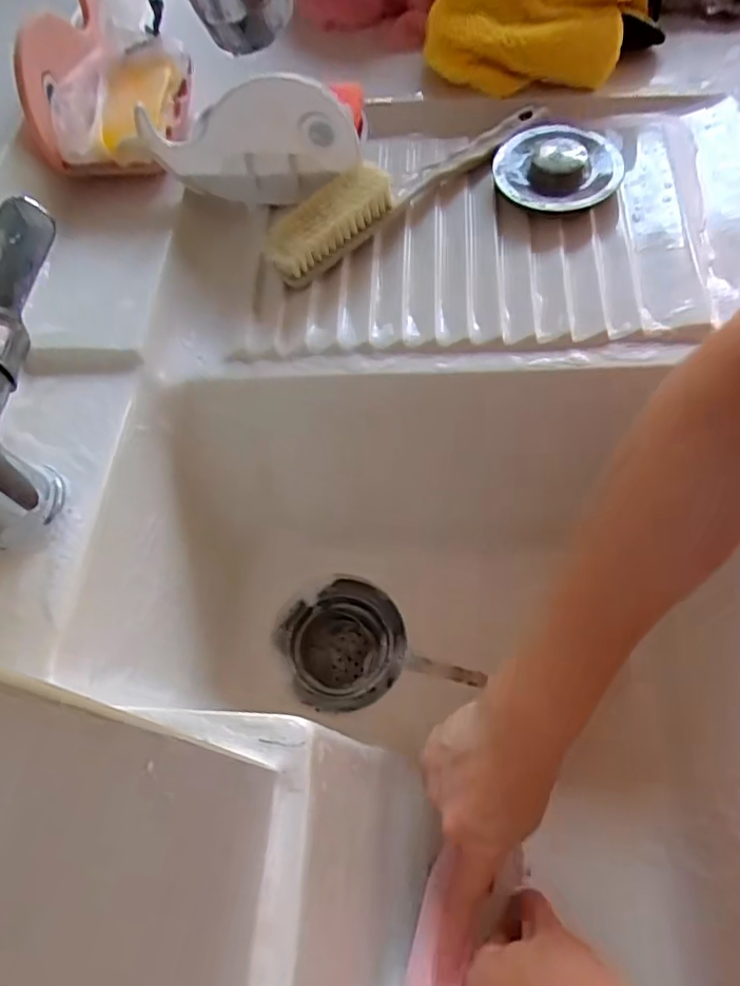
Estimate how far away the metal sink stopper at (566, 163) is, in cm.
40.9
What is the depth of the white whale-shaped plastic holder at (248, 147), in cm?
41.0
